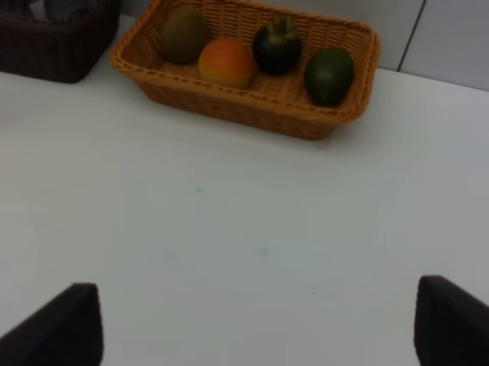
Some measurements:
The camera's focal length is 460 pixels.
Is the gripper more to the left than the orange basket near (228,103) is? no
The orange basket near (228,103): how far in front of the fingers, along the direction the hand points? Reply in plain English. Looking down the gripper's axis, the fingertips are behind the orange basket near (228,103) by 41.5 centimetres.
